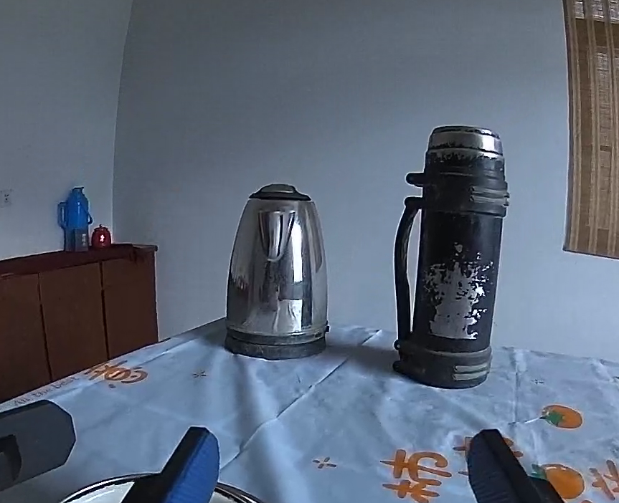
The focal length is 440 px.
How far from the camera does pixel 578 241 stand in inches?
61.57

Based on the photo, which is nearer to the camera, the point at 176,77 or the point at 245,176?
the point at 245,176

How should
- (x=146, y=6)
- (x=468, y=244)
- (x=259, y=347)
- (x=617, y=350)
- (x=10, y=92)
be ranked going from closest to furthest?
1. (x=468, y=244)
2. (x=259, y=347)
3. (x=617, y=350)
4. (x=10, y=92)
5. (x=146, y=6)

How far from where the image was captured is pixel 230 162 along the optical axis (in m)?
2.239

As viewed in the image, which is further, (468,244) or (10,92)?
(10,92)

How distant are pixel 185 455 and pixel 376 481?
27.1 centimetres

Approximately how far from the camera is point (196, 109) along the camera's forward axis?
2.331m

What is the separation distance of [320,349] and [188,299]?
192.4cm

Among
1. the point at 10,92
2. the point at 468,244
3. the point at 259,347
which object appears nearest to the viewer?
the point at 468,244

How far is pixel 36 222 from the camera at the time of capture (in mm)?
2224

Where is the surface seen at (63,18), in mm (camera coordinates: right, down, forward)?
(-1542, -1523, 2174)

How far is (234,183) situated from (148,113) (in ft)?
2.799

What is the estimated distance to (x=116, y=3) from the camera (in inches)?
98.29

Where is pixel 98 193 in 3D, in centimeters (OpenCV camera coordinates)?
(-135.5, -40.9, 260.5)

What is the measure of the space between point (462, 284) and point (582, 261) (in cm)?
138.0

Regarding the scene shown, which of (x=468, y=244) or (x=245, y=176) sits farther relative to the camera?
(x=245, y=176)

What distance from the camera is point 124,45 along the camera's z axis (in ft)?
8.609

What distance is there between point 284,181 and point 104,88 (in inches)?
59.67

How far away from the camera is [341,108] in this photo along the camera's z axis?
194.7 centimetres

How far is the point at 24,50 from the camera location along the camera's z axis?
198.8cm

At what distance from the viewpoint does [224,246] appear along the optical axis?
229.6 centimetres

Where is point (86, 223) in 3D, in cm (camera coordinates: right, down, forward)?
(-131.7, -20.7, 237.7)

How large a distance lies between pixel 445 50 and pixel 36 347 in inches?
90.34
